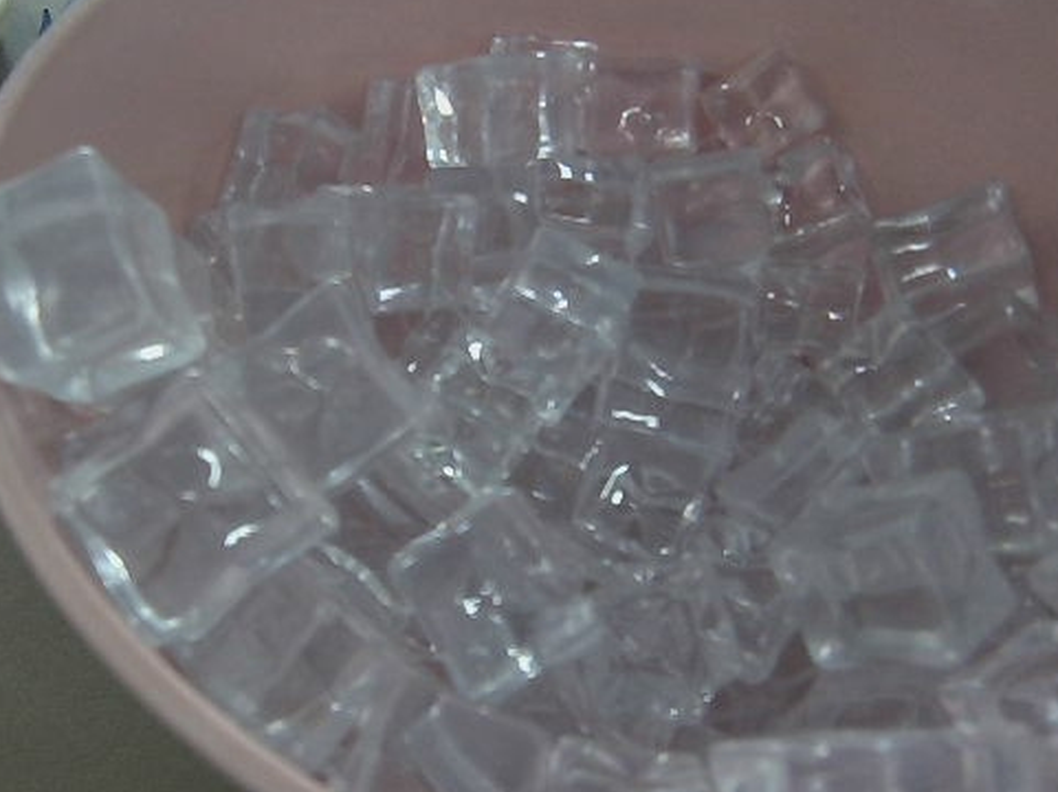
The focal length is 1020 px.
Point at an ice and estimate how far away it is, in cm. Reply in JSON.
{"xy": [898, 575], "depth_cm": 14.1}
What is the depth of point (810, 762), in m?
0.09
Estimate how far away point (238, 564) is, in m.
0.13
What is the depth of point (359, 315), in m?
0.15
